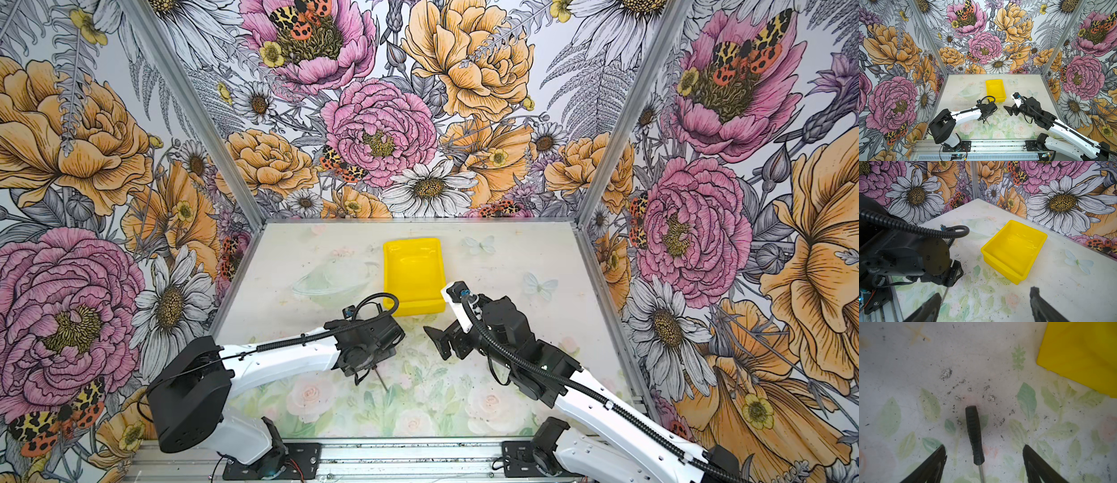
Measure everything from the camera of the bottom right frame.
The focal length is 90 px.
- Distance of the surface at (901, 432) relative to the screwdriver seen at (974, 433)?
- Looks like 9.7 centimetres.
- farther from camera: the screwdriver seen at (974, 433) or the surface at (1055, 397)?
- That would be the surface at (1055, 397).
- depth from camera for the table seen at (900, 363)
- It's about 11.6 centimetres away.
